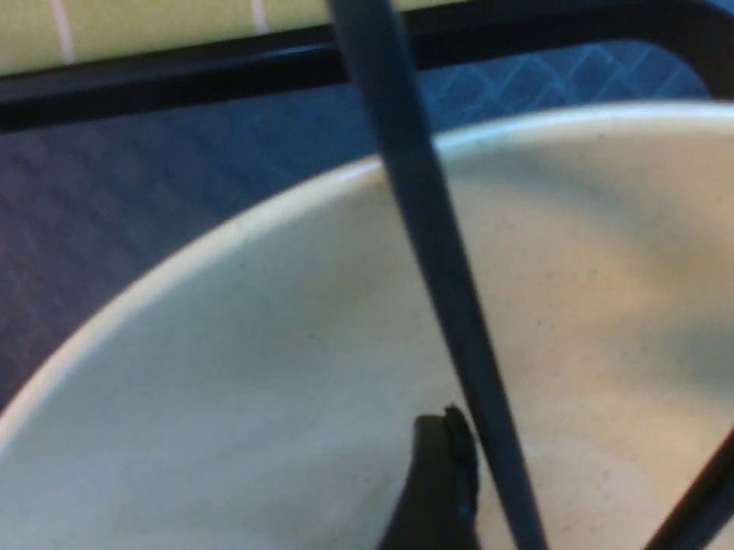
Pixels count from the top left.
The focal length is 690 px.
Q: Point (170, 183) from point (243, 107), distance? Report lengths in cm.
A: 2.6 cm
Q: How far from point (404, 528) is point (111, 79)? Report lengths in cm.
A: 13.2 cm
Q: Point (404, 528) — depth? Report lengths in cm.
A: 8.4 cm
